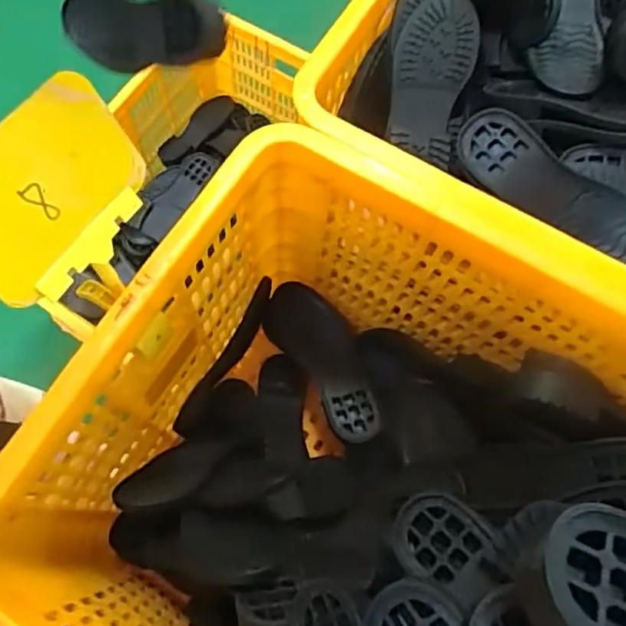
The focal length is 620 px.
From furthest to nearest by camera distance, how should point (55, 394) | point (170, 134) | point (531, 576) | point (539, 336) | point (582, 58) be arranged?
point (170, 134) > point (582, 58) > point (539, 336) > point (55, 394) > point (531, 576)

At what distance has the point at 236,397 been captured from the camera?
77.5cm

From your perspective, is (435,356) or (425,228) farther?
(435,356)

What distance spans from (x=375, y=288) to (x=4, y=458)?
1.311ft

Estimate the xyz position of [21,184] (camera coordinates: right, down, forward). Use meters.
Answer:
(-0.184, -0.081, 0.371)

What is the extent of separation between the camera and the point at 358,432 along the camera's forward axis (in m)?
0.70

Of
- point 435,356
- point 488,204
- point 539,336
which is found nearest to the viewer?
point 488,204

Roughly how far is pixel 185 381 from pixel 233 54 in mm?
754

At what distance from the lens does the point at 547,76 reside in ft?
2.08

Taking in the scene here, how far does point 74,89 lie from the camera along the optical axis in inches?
15.09

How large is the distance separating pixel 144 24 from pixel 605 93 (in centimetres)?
44.9

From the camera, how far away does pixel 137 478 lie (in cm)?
62.5

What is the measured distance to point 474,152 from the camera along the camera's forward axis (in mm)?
551

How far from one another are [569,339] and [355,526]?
25.1cm

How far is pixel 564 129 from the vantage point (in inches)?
23.22

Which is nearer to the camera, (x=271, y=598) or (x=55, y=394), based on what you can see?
(x=55, y=394)

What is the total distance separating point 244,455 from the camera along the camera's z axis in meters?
0.65

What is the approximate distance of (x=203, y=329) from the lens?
0.62 m

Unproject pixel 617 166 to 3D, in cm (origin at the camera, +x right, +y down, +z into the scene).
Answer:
(27.8, -13.6, 58.2)

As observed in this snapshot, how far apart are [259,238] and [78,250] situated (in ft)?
0.81

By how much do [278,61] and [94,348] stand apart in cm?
85.5

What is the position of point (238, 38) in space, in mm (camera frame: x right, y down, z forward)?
(-138, -507, 1097)

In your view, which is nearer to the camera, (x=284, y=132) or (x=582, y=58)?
(x=284, y=132)
